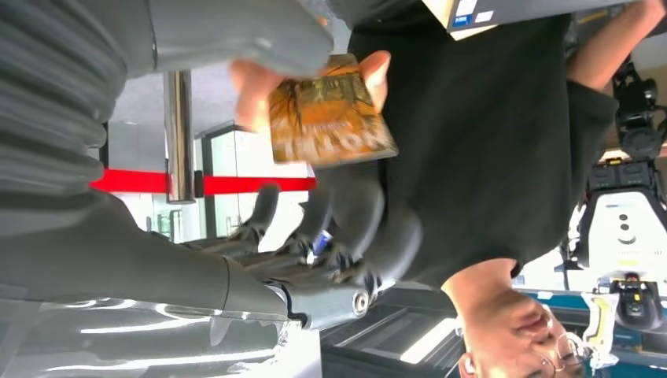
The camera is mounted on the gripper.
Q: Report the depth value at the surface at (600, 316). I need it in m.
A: It's roughly 1.449 meters from the lens.
